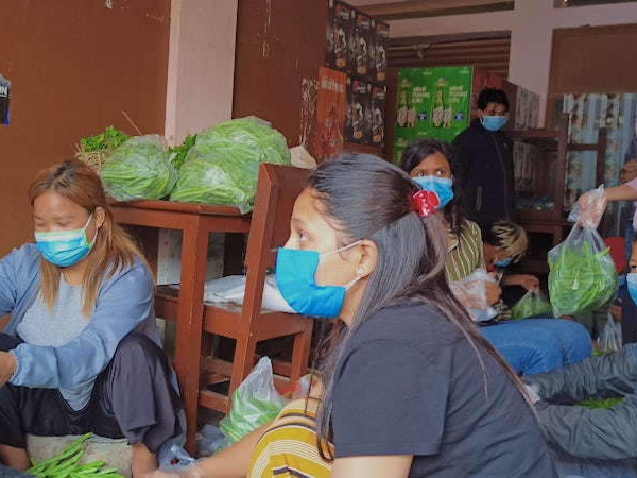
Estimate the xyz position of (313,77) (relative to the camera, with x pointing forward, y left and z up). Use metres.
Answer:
(4.43, 0.03, 0.97)

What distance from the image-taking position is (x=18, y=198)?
2921mm

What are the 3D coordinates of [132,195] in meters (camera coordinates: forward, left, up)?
(2.74, 0.69, 0.16)

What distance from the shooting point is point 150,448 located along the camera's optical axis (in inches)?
89.9

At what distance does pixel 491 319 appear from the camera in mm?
2882

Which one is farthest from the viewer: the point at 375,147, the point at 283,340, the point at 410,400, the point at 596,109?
the point at 596,109

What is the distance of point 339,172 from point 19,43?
2.03 meters

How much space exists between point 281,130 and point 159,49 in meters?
1.00

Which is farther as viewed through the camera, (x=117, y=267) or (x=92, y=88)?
(x=92, y=88)

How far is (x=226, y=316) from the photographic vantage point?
104 inches

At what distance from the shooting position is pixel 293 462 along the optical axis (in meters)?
1.43

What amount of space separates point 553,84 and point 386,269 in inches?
217

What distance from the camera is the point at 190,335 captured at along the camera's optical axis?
2582mm

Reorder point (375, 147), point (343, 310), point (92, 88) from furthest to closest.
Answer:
point (375, 147) > point (92, 88) > point (343, 310)

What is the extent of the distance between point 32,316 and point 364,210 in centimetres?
153

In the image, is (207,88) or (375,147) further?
(375,147)

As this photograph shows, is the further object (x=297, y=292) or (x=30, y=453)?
(x=30, y=453)

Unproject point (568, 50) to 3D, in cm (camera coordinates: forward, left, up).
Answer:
(621, -210, 158)

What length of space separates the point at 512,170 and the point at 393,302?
3930mm

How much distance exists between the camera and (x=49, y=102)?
2.98m

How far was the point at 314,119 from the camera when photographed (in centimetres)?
446

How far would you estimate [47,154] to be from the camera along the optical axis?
9.85 ft

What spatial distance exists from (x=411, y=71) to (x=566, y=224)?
5.19 ft
